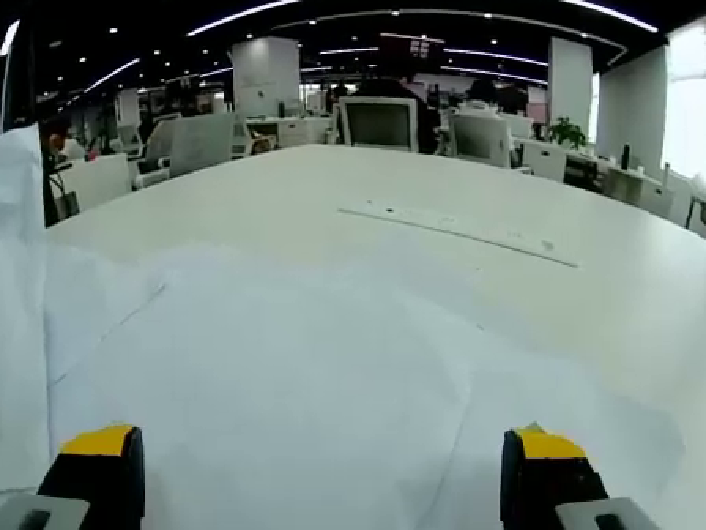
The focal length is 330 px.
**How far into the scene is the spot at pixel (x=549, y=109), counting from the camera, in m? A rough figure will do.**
~4.2 m

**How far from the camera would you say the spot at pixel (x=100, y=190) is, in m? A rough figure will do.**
~1.5 m

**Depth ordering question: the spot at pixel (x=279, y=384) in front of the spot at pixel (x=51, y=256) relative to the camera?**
yes

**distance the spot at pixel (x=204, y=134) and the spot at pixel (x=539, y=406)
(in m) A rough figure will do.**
~2.2 m

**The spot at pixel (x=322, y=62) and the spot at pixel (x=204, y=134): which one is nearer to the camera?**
the spot at pixel (x=204, y=134)

